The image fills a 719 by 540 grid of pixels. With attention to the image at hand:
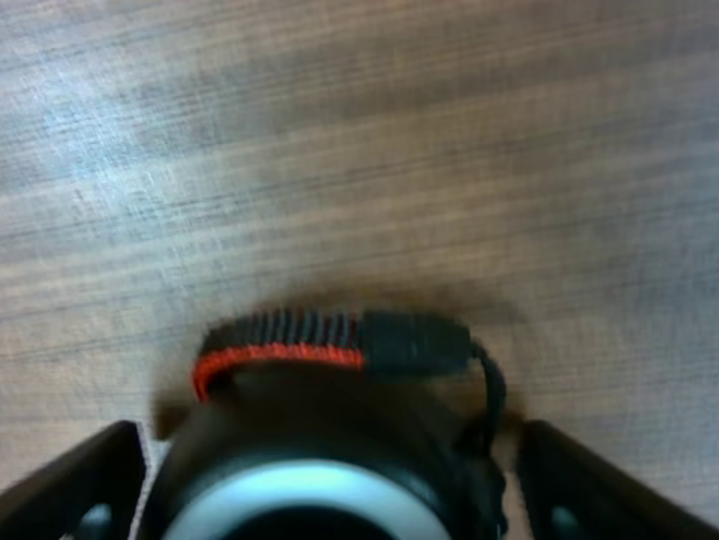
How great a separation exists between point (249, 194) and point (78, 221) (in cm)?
3.6

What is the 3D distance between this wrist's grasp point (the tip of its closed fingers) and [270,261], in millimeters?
38

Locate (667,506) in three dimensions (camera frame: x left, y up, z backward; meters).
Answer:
(-0.039, -0.030, -0.064)

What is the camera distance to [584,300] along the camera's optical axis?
0.319 feet

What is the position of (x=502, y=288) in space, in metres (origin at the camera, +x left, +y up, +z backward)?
(-0.028, -0.004, -0.097)

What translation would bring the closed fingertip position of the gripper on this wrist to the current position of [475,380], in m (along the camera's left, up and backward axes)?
(-0.030, 0.012, -0.006)

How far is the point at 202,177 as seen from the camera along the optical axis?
0.094 m

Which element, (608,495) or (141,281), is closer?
(608,495)

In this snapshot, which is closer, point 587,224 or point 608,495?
point 608,495

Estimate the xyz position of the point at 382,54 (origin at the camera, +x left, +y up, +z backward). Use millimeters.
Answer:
(-4, 39, -89)

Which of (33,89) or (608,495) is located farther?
(33,89)

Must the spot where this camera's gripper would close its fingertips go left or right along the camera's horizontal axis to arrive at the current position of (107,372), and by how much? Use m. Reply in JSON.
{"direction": "left", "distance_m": 0.049}

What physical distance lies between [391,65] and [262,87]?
0.95 inches

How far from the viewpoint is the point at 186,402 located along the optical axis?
0.339 feet

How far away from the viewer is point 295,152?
0.093 metres

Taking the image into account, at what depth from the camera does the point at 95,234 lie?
96 millimetres

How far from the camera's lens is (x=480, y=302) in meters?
0.098

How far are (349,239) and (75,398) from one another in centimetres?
7.0

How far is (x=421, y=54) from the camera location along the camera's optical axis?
0.089m

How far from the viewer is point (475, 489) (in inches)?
3.01

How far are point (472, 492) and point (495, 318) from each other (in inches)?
1.37

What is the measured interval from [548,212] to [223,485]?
73 millimetres

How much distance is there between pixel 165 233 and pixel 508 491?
0.090m

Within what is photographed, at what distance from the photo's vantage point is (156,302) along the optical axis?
99mm
